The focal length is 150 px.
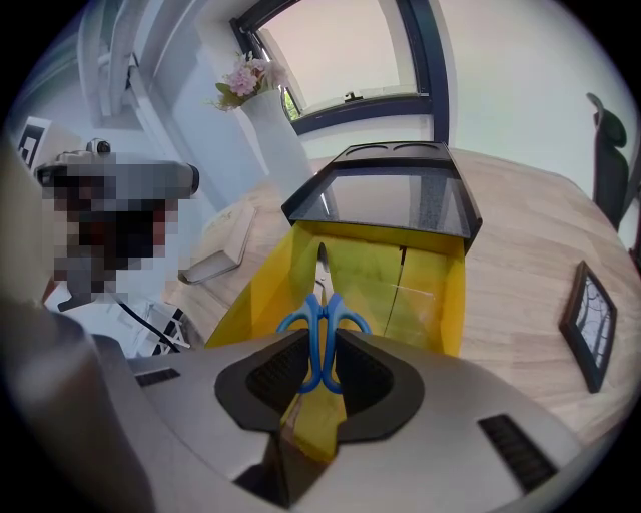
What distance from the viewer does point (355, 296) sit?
15.8 centimetres

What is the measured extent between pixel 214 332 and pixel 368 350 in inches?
5.83

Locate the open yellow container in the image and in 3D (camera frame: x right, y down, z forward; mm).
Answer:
[422,292], at (102, 37, 135)

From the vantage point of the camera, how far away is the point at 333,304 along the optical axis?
0.403 ft

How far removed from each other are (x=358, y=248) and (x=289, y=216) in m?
0.099

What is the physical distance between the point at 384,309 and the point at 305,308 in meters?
0.077

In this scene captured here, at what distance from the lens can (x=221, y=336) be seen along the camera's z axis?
0.132 meters

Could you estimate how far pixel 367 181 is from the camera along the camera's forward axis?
0.197 meters

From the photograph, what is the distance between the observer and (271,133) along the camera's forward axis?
23.0 centimetres

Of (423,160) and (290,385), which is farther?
(423,160)

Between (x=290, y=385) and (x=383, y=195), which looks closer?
(x=290, y=385)

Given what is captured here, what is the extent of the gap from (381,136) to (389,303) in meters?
0.930

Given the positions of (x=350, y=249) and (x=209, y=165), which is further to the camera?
(x=209, y=165)

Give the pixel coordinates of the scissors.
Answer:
(324, 322)

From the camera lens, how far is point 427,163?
174 millimetres

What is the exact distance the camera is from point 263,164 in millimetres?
792

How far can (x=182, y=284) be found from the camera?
0.986 ft

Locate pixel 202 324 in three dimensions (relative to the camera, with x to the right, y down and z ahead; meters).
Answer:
(-0.198, 0.115, 0.201)

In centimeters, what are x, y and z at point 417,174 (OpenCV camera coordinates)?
(13.0, -11.0, 17.2)
